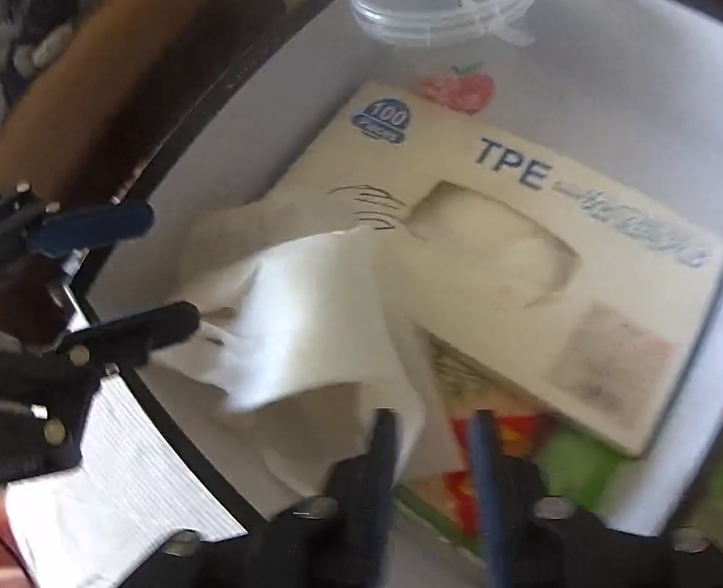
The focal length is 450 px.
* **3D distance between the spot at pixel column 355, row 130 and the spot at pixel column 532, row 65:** 13.5 cm
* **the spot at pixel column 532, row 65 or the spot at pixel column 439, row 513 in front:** The spot at pixel column 439, row 513
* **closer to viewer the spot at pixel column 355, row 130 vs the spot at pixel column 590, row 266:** The spot at pixel column 590, row 266
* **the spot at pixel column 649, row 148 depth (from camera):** 24.5 cm
